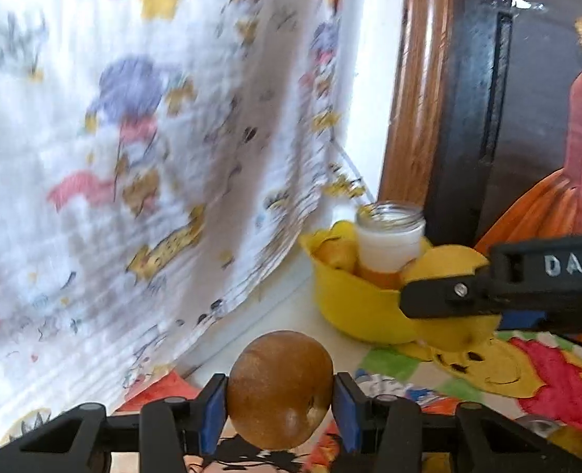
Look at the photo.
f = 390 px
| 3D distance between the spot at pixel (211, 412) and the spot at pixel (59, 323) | 10.6 cm |
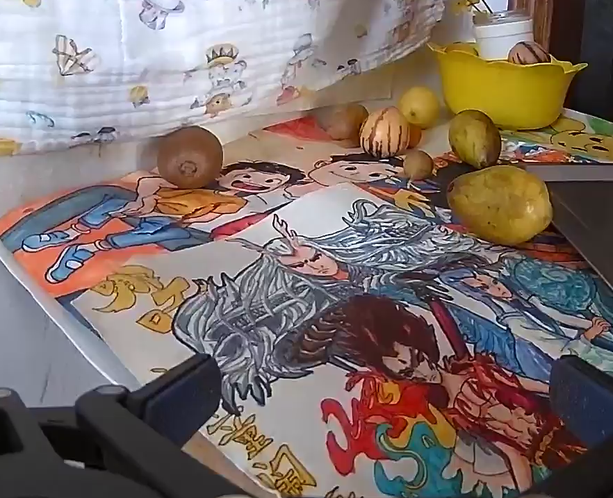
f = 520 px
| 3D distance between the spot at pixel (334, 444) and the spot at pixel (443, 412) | 4.8 cm |
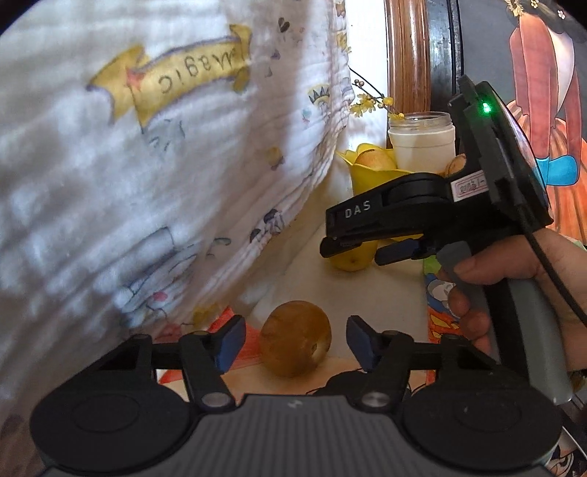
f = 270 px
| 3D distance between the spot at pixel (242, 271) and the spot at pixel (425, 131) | 23.6 cm |
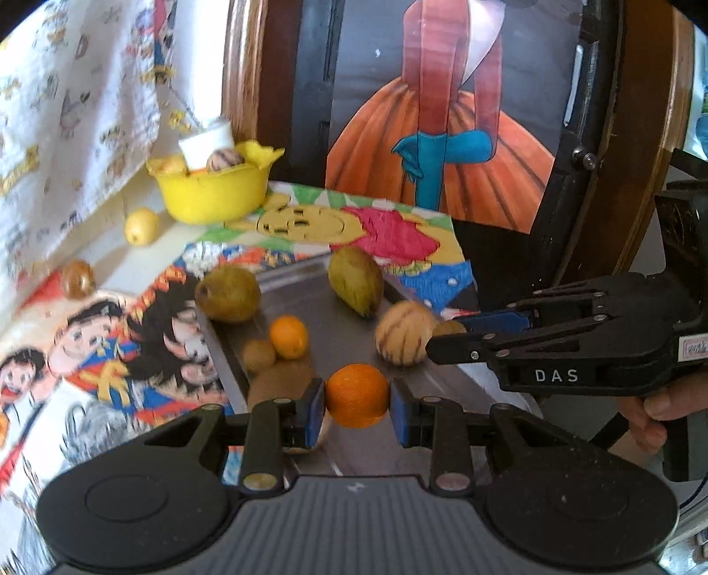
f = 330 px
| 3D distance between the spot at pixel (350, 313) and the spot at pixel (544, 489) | 28.0 cm |
